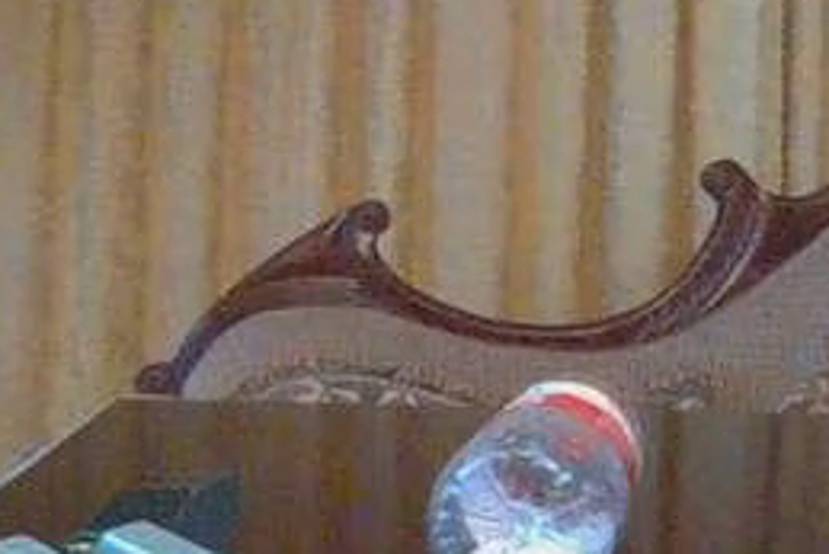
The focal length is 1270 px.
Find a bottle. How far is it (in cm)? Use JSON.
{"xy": [536, 494], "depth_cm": 41.8}
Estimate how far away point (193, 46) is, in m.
2.480
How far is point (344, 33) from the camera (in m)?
2.478
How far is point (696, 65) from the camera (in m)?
2.486
